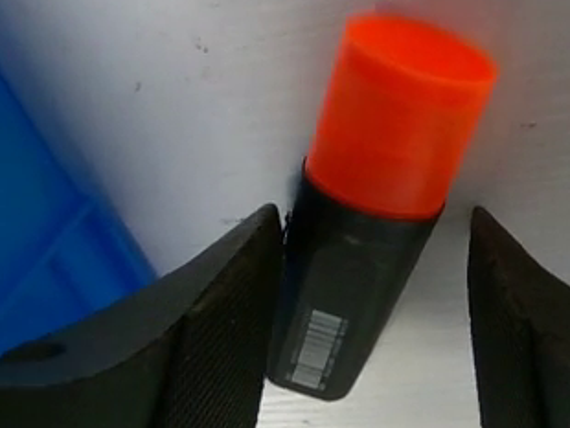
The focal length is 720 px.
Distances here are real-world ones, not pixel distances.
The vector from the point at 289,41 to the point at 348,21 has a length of 1.2 centimeters.
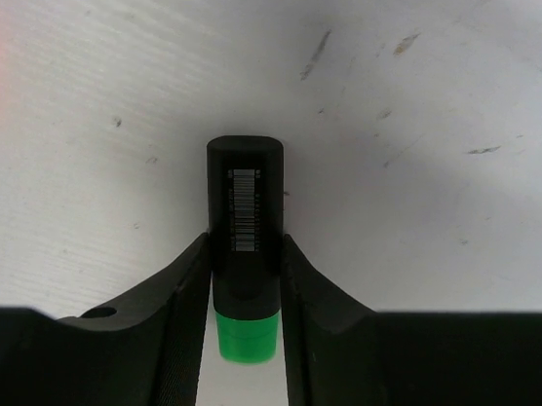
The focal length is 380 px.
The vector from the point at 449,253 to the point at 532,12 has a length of 8.8 centimeters.
